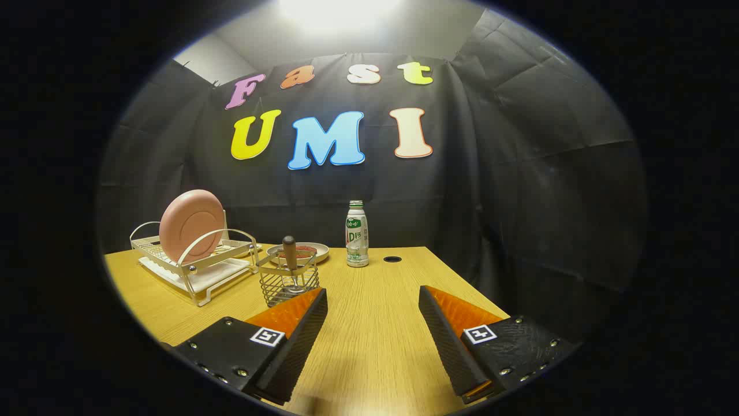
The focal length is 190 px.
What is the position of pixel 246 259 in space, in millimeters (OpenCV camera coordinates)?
(-409, 160, 483)

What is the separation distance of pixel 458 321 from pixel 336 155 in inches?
31.35

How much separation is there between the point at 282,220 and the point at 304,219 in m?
0.106

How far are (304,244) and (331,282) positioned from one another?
14.26 inches

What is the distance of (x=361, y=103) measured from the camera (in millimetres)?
749

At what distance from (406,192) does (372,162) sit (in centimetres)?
20.2

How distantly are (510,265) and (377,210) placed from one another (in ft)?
1.908

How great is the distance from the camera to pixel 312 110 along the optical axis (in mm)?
747

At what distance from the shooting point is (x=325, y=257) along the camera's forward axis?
554 millimetres

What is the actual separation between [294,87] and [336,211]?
85.4 centimetres

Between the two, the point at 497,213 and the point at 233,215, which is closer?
the point at 497,213

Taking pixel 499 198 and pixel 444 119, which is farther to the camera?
pixel 444 119

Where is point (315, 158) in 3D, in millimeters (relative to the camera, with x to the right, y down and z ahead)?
(-262, -283, 757)

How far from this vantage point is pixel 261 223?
2.473 feet

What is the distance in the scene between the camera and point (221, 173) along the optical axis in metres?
0.726

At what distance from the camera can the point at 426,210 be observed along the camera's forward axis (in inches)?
30.40

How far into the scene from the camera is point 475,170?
732 mm

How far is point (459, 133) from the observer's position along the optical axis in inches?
28.98

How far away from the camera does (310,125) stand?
0.748 m

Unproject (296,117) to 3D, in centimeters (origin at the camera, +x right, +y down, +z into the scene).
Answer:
(-38.8, -55.2, 74.7)

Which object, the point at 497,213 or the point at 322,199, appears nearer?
the point at 497,213
